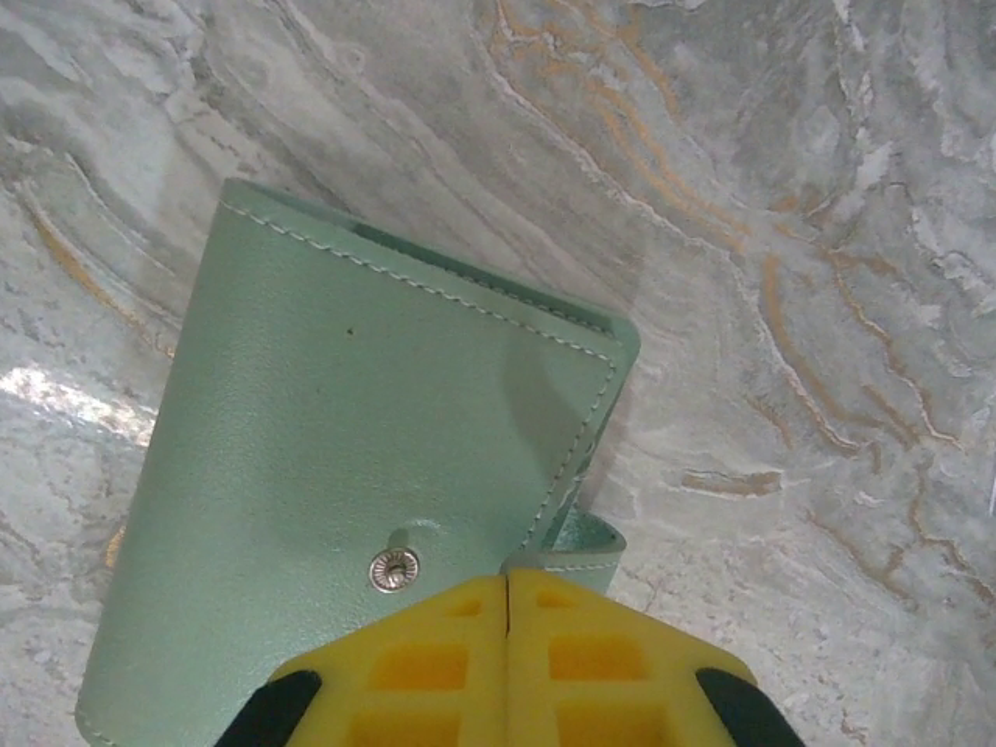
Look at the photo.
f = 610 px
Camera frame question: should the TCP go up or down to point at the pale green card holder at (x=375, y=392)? up
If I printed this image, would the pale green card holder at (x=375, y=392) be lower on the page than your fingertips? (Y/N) N
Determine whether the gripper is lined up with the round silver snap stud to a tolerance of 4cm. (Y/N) Y
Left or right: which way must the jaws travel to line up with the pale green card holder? left
